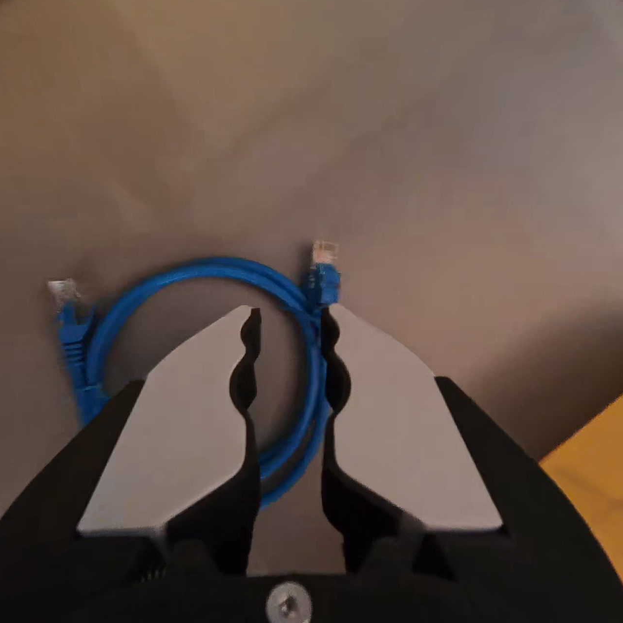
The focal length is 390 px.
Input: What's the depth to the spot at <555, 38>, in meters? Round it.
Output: Around 0.21 meters
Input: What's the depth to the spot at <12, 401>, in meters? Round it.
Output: Around 0.17 meters
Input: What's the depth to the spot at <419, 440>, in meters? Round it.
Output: Around 0.08 meters
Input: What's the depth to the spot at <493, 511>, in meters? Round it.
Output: Around 0.07 meters
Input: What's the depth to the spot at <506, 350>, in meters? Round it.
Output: Around 0.21 meters
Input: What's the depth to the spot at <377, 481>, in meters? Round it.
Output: Around 0.07 meters
